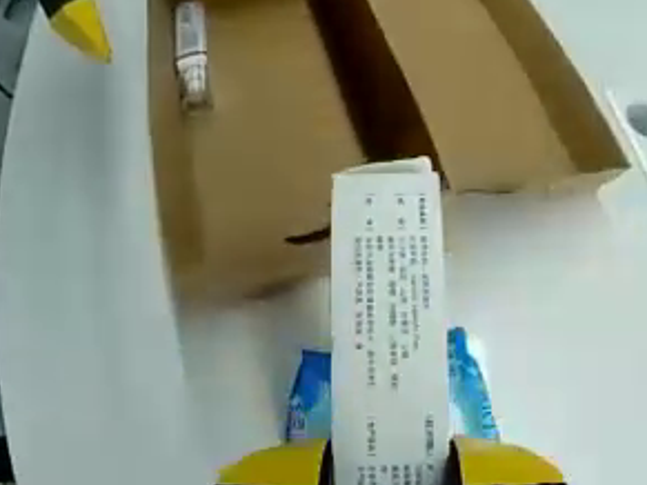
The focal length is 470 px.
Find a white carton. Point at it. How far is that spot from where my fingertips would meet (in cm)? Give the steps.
Where the fingertips would meet: pixel (426, 426), depth ≈ 12.8 cm
White carton: pixel (387, 232), depth ≈ 11.5 cm
Forward = object depth − fingertip depth = 11.5 − 12.8 = -1.3 cm
Right of the fingertips ≈ -1.1 cm
Down from the fingertips ≈ -5.6 cm
Straight-line distance = √(forward² + right² + down²) = √((-1.3)² + (-1.1)² + (-5.6)²) = 5.9 cm
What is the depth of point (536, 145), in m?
0.33
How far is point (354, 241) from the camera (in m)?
0.12
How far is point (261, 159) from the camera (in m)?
0.34
